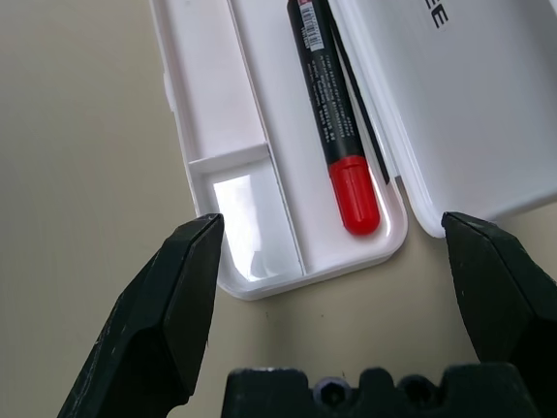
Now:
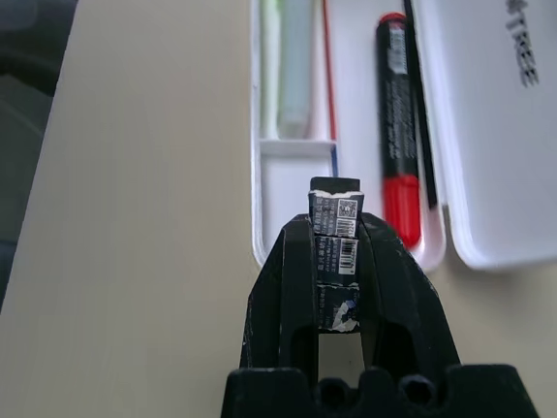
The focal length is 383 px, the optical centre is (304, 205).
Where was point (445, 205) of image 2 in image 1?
[397, 176]
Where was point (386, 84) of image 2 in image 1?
[307, 66]
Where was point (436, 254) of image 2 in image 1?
[401, 232]
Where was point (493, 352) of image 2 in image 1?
hidden
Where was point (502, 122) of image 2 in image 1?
[427, 73]
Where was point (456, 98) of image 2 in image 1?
[383, 58]
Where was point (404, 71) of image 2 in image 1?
[321, 46]
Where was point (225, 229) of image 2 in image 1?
hidden
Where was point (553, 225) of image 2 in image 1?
[497, 176]
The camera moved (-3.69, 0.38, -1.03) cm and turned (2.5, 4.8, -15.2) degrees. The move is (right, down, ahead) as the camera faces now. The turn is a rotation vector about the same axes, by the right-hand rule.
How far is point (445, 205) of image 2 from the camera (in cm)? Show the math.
Match in image 1: (397, 176)
Lens distortion: small
Corrected for the turn = (397, 176) rotated by (-2.5, -4.8, 15.2) degrees = (366, 214)
Disparity in x = 366 − 445 = -79 px
Pixels from centre = 366 − 304 = 62 px
Depth = (focal length × move right − pixels from centre × move ahead) ÷ disparity = (383 × (-3.69) − 62 × (-1.03)) ÷ (-79) = (-1413.27 − (-63.86)) ÷ (-79) = -1349.41 ÷ (-79) = 17.1 cm
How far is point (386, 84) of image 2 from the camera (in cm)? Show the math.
Match in image 1: (307, 66)
Lens distortion: small
Corrected for the turn = (307, 66) rotated by (-2.5, -4.8, 15.2) degrees = (309, 86)
Disparity in x = 309 − 386 = -77 px
Pixels from centre = 309 − 304 = 5 px
Depth = (focal length × move right − pixels from centre × move ahead) ÷ disparity = (383 × (-3.69) − 5 × (-1.03)) ÷ (-77) = (-1413.27 − (-5.15)) ÷ (-77) = -1408.12 ÷ (-77) = 18.3 cm
